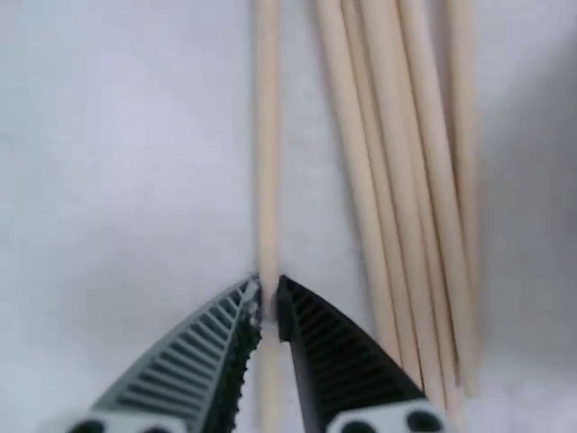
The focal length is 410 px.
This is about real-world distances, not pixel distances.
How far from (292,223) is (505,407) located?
0.10m

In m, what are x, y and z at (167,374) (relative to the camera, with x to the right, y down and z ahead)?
(-0.027, 0.034, 0.089)

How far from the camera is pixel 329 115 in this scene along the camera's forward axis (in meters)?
0.12

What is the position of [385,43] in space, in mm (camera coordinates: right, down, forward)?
(25, -46, 107)

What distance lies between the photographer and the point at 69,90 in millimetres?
116

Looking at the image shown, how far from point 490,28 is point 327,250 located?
0.255 feet

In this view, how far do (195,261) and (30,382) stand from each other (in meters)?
0.08

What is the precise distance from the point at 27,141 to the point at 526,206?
0.498 ft

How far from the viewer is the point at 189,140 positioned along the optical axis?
0.12 metres

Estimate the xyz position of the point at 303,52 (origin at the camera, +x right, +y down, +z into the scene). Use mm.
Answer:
(4, -46, 113)

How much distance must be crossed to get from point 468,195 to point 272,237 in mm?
61

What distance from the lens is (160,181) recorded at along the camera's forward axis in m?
0.12

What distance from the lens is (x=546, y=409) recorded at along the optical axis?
14.9 cm

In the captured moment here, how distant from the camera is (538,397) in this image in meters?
0.15

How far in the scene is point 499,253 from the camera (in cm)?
13.0

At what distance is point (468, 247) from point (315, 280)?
0.05 meters

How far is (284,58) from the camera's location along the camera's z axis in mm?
114

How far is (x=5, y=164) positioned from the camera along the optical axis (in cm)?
12.4
